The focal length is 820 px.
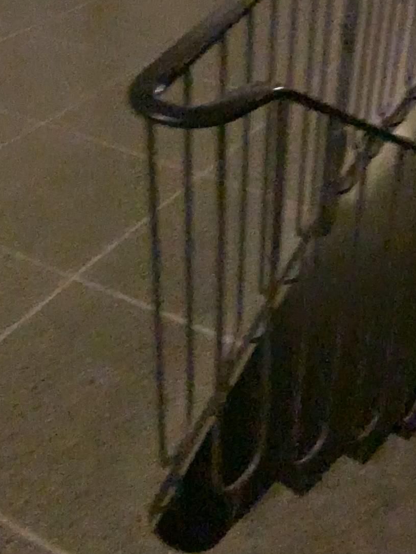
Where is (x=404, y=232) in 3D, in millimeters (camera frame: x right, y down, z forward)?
(446, -100, 1834)

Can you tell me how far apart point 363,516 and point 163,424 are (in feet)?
1.53

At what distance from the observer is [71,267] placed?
2284mm

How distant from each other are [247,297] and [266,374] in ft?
1.34

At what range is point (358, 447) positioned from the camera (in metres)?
2.04

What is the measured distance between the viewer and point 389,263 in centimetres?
178

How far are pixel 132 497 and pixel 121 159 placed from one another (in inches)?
54.3

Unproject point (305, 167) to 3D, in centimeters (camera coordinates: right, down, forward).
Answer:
(26, -30, 219)

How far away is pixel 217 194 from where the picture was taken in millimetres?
2171

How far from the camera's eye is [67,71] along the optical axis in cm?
335

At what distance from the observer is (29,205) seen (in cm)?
253

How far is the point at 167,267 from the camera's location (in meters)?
2.26

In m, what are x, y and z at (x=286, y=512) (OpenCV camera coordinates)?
(0.16, 0.47, 1.66)

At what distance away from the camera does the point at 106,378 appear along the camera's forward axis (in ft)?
6.42

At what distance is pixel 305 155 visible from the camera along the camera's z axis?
221cm

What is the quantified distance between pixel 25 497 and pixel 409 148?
1.05 meters
